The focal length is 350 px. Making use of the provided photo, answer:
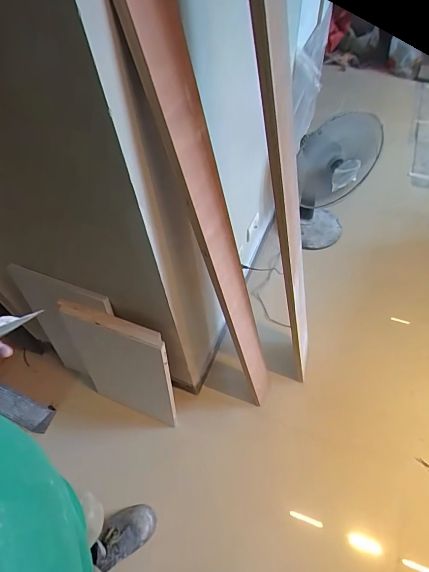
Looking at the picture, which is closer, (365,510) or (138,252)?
(138,252)

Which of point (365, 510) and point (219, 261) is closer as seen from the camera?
point (219, 261)

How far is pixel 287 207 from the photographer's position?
0.80 m

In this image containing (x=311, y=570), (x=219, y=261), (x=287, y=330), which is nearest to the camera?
(x=219, y=261)

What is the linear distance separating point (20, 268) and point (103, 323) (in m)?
0.28

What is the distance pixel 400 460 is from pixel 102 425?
1.00 m

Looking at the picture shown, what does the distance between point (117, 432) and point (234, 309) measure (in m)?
0.71

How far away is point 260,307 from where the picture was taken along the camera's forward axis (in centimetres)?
148.3

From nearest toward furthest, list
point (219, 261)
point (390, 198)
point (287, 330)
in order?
point (219, 261) < point (287, 330) < point (390, 198)

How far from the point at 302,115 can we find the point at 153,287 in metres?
1.23

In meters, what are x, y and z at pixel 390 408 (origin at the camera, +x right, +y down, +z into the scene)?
(0.606, 0.423, 1.223)

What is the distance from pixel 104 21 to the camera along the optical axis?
413mm

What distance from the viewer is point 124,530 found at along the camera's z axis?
1032 millimetres

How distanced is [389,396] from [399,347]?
0.20 m

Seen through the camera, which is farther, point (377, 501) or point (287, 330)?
point (287, 330)

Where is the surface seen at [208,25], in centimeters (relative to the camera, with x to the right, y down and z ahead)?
(-1.0, -43.2, 58.9)

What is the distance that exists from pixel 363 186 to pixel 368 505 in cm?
143.2

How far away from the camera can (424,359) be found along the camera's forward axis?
4.301 feet

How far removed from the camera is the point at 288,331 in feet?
4.62

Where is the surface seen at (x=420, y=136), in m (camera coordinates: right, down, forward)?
(1.244, -0.900, 2.139)

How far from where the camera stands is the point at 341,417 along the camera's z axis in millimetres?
1230

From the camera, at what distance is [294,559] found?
110.8 centimetres

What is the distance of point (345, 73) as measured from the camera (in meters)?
2.39
